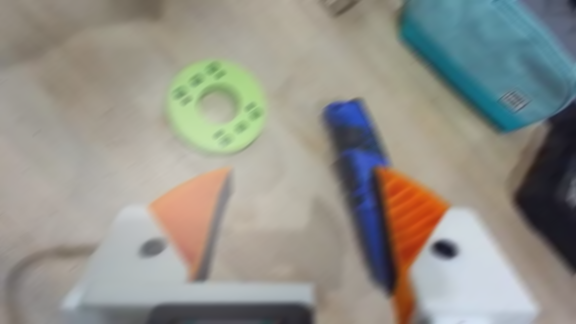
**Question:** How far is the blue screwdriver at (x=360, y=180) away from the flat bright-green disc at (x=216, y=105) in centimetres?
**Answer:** 15.7

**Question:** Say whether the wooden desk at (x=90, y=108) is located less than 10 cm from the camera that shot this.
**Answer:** no

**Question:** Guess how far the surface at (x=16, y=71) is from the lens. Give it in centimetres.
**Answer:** 26.5

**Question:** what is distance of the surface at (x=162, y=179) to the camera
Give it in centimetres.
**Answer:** 28.8

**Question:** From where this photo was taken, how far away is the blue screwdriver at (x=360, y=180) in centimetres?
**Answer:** 32.1

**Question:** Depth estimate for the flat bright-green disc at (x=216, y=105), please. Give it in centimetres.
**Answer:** 31.5

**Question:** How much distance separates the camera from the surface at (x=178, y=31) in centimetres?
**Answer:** 31.8

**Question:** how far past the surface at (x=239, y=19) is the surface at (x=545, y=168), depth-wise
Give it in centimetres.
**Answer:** 8.3

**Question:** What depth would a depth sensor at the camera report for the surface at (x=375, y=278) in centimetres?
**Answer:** 34.0

